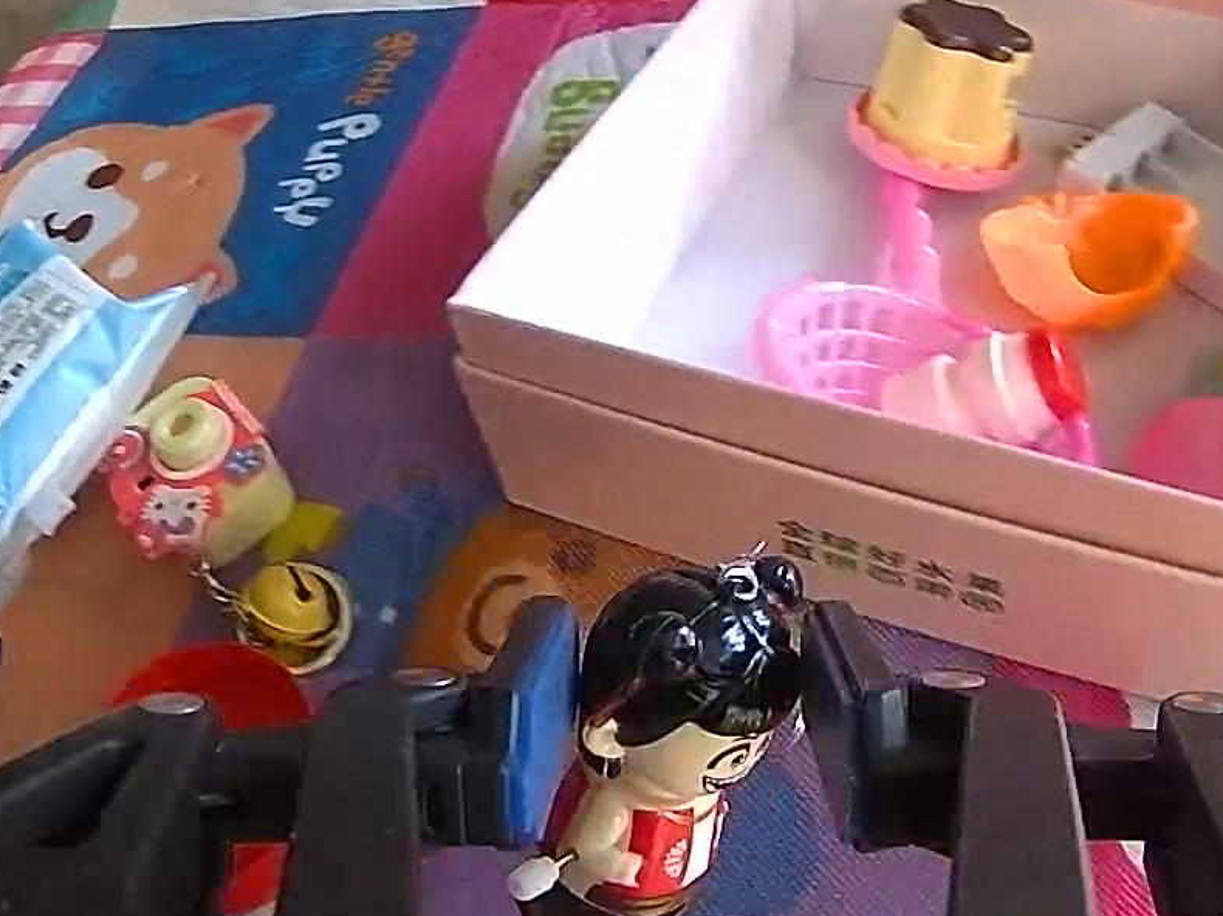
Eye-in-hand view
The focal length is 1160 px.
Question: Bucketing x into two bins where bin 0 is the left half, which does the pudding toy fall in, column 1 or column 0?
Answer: column 1

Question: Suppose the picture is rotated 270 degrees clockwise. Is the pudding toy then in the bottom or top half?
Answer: top

